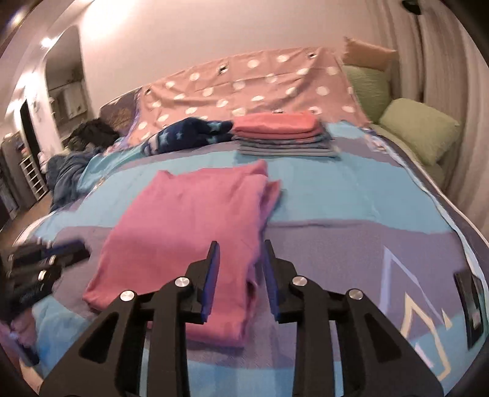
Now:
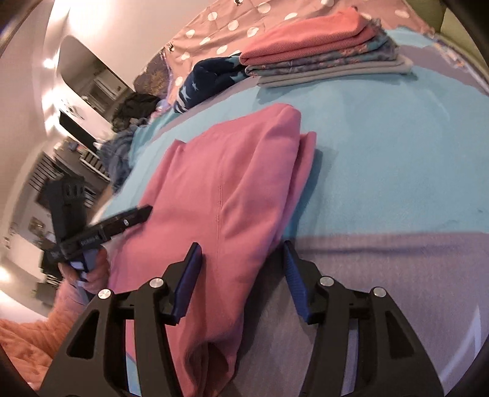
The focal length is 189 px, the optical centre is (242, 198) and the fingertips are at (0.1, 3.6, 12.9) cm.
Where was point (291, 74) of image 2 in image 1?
[261, 148]
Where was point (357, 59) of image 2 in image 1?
[304, 146]
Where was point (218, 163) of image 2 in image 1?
[211, 193]
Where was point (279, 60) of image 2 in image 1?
[258, 137]
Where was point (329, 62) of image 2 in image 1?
[287, 145]
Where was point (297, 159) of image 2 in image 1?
[264, 201]
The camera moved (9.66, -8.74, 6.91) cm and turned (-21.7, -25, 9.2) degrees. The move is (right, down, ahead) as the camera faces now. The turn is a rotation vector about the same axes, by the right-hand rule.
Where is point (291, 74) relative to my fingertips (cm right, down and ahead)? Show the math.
Match in image 1: (261, 148)
Lens distortion: too large to triangulate
Depth ≈ 20.8 cm
Right of the camera ≈ 6.7 cm
Down from the camera ≈ -16.8 cm
From the fingertips = (right, down, depth) - fingertips = (6.7, -16.8, 20.8) - (0.1, 3.6, 12.9) = (6.6, -20.4, 7.9) cm
Is that point where the fingertips would close? no
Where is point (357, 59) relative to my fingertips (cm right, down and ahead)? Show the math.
Match in image 1: (304, 146)
Lens distortion: too large to triangulate
Depth ≈ 15.1 cm
Right of the camera ≈ 14.3 cm
Down from the camera ≈ -17.2 cm
From the fingertips = (right, down, depth) - fingertips = (14.3, -17.2, 15.1) - (0.1, 3.6, 12.9) = (14.2, -20.8, 2.2) cm
Is that point where the fingertips would close? no
